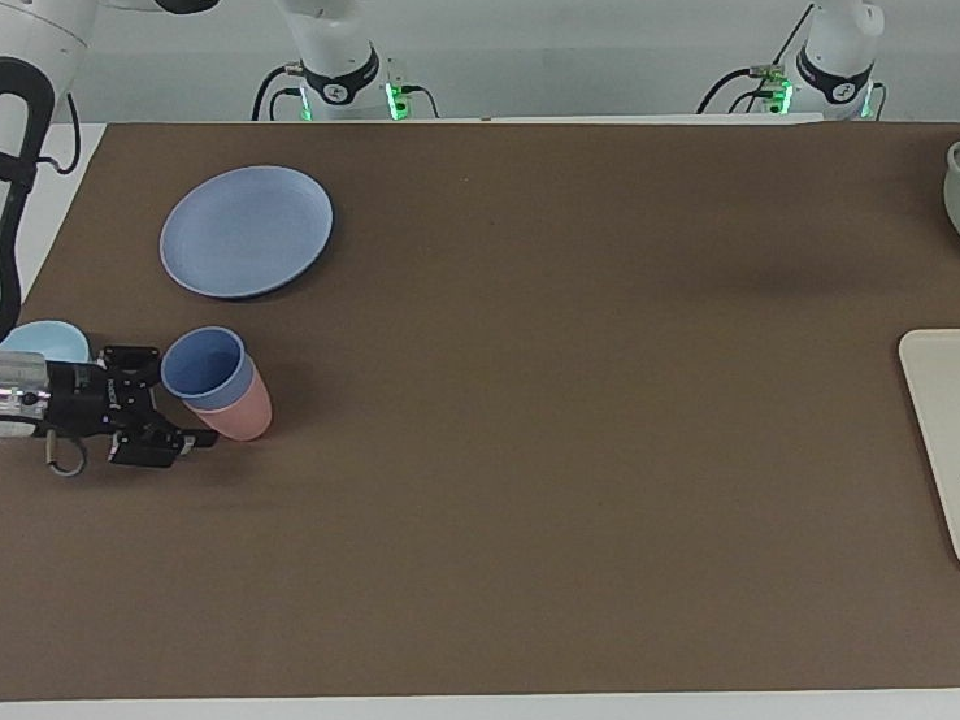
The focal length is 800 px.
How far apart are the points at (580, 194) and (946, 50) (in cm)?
125.0
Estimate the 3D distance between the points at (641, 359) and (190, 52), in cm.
144.6
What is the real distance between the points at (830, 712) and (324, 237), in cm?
83.1
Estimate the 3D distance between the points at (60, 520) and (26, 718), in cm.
19.6
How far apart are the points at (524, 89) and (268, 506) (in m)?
1.332
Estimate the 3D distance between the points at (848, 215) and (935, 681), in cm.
60.5
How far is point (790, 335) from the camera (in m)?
1.031
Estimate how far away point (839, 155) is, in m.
1.213
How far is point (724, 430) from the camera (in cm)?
95.3
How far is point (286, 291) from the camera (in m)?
1.044
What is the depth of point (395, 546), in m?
0.865
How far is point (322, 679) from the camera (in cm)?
78.8
